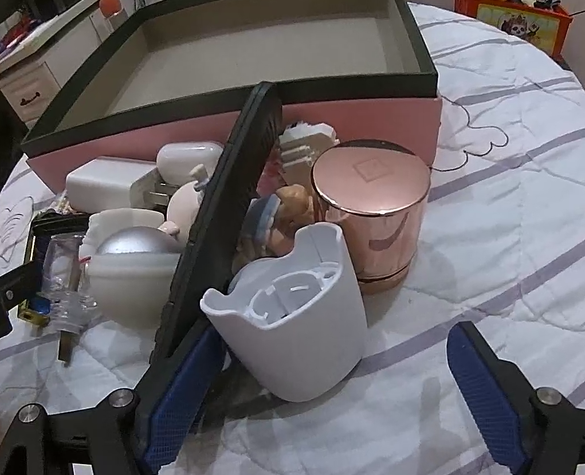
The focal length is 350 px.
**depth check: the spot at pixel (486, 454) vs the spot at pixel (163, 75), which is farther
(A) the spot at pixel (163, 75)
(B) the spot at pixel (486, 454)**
A

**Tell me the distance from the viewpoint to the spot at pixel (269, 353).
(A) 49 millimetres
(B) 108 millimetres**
B

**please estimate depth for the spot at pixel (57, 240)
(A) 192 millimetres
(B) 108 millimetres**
A

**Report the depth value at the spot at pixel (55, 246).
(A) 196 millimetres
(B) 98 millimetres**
A

